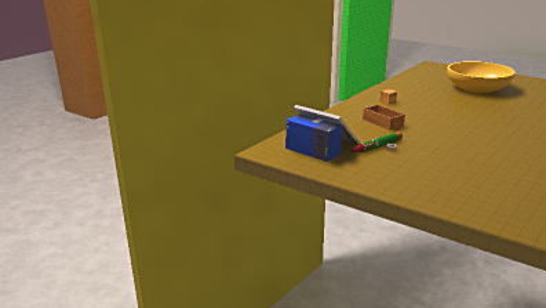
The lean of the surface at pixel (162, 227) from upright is 0°.
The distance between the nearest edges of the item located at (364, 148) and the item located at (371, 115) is 4.2 centimeters.
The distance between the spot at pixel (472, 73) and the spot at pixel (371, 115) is 40.6 centimeters.
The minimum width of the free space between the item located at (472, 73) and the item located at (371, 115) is 25.1 centimeters.
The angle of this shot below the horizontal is 23°.
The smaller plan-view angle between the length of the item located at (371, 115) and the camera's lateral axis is 55°.
